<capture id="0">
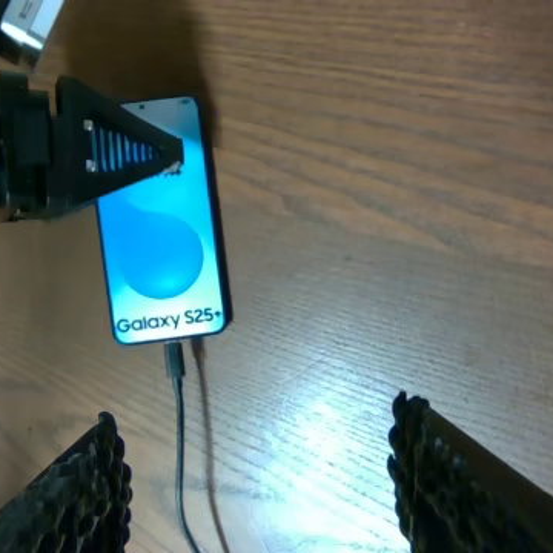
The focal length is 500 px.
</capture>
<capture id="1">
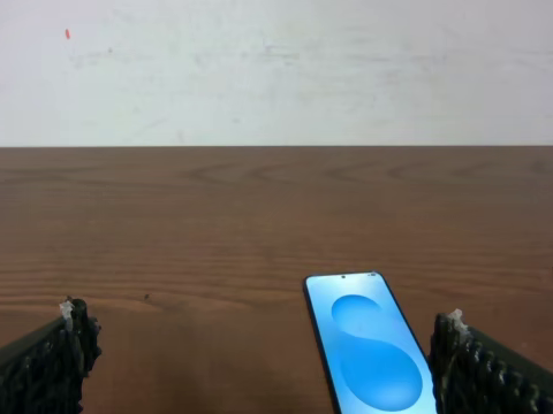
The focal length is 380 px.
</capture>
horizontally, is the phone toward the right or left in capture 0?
left
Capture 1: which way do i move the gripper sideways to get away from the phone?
left
